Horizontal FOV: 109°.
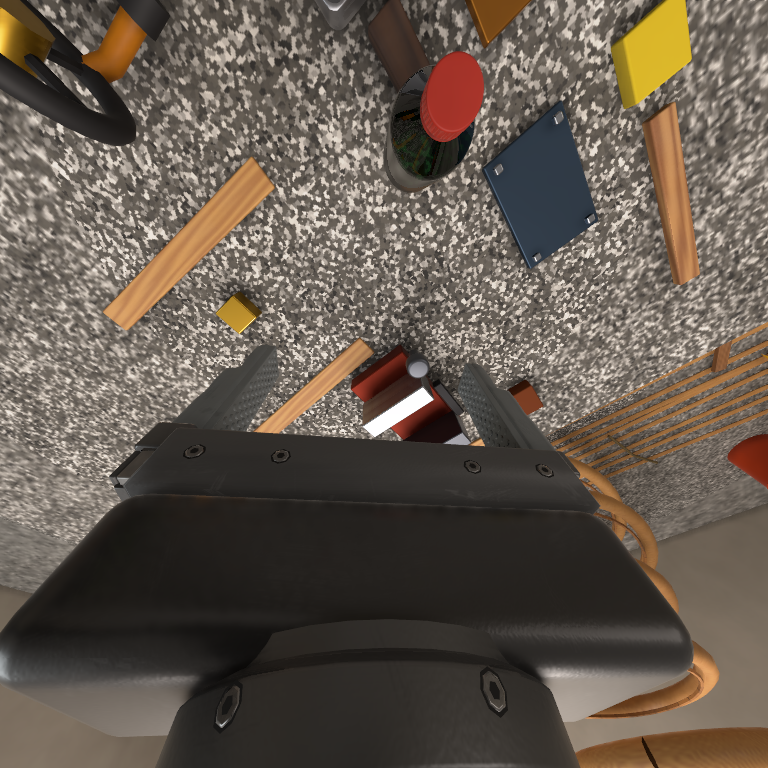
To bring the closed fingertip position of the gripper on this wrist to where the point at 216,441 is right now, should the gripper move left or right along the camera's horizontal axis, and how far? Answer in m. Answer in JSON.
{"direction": "left", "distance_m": 0.036}

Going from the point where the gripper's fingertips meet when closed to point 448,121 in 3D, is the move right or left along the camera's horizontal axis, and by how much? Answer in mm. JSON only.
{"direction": "right", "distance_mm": 39}

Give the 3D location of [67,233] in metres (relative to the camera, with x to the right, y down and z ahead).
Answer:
(-0.335, -0.159, 0.286)

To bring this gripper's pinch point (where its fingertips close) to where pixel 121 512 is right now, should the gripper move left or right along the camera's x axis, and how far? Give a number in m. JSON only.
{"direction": "left", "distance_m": 0.043}

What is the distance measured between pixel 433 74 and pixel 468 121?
0.025m

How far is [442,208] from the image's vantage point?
0.289 m

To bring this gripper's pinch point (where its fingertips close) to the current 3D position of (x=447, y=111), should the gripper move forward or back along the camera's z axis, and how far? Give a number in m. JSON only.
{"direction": "back", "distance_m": 0.032}

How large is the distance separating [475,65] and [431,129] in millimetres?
28

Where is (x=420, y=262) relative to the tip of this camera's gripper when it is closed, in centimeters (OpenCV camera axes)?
(5.0, -13.3, 15.2)

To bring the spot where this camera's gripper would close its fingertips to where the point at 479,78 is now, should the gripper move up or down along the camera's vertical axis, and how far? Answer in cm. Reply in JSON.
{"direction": "up", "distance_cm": 13.4}

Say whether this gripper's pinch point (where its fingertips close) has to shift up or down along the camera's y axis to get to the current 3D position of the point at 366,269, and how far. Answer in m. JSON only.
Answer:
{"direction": "up", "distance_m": 0.125}

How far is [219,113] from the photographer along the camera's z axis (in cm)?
24.4

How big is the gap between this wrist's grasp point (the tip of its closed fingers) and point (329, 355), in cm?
22.2

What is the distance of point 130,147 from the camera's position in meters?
0.253

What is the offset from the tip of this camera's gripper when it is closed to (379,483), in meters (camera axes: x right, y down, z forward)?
(0.006, 0.033, -0.098)

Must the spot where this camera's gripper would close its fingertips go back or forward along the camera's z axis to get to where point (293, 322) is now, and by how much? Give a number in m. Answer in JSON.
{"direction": "forward", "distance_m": 0.183}

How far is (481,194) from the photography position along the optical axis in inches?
11.19

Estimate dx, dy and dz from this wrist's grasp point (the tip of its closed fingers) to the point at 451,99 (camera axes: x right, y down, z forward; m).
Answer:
(0.039, -0.127, -0.034)

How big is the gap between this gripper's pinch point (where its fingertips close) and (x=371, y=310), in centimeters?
19.8

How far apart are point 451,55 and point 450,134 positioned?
0.027 metres
